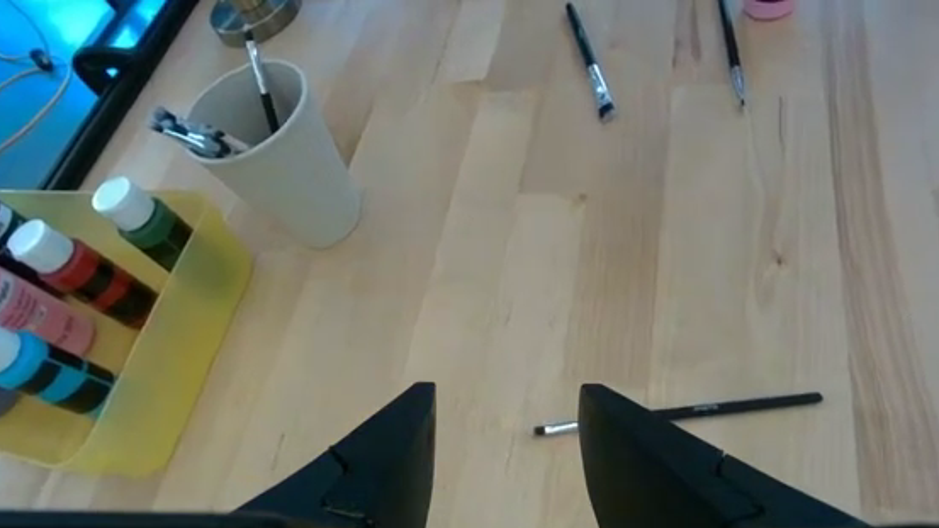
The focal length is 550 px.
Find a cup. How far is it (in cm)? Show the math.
Pixel: (286, 177)
Endpoints: (226, 74), (312, 247)
Size in the image = √((312 - 226)² + (247 - 74)²) = 193 px
True size ≈ 12.1 cm
Distance = focal length × true size / size in the image = 550 × 12.1 / 193 = 34.5 cm
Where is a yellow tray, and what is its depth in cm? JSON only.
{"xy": [119, 442], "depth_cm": 30.7}
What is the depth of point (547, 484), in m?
0.28
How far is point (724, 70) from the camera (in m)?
0.38
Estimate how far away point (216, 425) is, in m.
0.35
